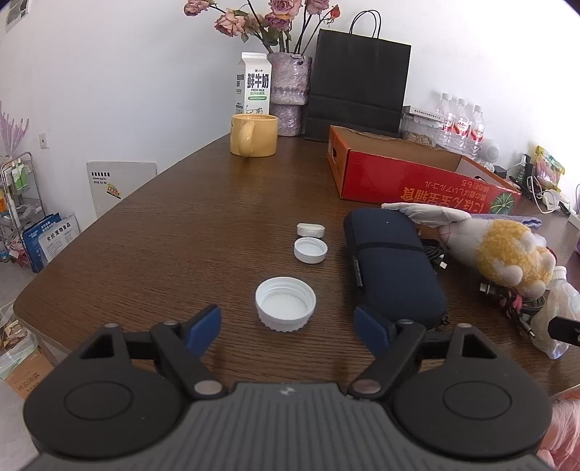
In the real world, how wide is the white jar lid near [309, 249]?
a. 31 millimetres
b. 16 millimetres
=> a. 31 millimetres
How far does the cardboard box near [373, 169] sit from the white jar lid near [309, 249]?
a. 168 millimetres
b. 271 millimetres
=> a. 168 millimetres
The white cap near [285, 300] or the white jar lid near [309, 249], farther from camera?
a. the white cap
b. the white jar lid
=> b. the white jar lid
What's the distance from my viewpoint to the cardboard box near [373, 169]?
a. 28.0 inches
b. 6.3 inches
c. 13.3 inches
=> c. 13.3 inches
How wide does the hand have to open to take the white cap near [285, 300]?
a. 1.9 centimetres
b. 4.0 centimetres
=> b. 4.0 centimetres
